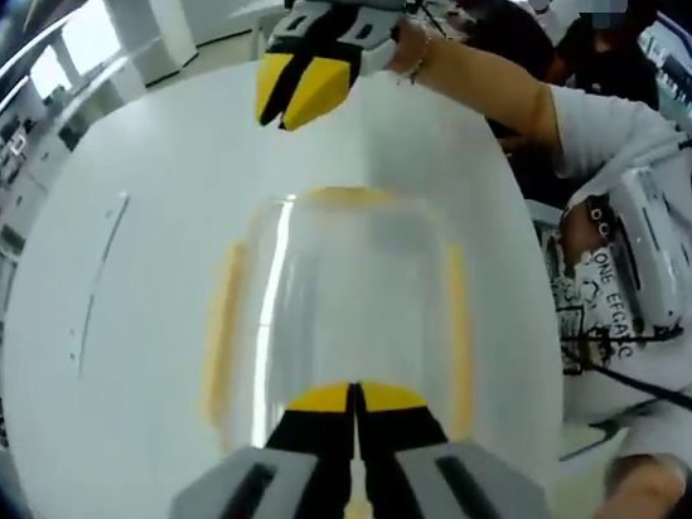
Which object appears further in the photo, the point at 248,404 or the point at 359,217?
the point at 359,217

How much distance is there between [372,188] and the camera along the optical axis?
27.0 cm

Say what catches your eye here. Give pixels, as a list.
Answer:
- thin pale strip (98,271)
- clear storage box (346,296)
- white table (131,372)
- white printed shirt (606,287)

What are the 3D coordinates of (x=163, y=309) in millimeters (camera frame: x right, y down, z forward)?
(-188, 51, 223)

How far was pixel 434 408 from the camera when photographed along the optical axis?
0.174 metres

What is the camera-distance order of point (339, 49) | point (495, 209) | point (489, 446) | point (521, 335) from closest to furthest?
point (339, 49), point (489, 446), point (521, 335), point (495, 209)

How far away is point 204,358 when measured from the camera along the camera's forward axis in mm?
201

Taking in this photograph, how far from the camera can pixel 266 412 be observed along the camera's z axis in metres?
0.180

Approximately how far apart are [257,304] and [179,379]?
0.359ft

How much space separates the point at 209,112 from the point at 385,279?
1.404ft

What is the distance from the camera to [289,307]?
21.8cm

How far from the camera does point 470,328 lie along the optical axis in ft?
0.656

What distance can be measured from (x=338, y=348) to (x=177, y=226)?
0.766 ft

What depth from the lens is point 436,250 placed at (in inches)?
9.21

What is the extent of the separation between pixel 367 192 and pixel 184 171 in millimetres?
260

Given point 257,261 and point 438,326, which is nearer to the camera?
point 438,326

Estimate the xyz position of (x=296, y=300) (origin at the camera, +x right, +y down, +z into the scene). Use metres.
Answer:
(-0.042, 0.035, 0.221)

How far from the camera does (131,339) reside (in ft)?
0.686
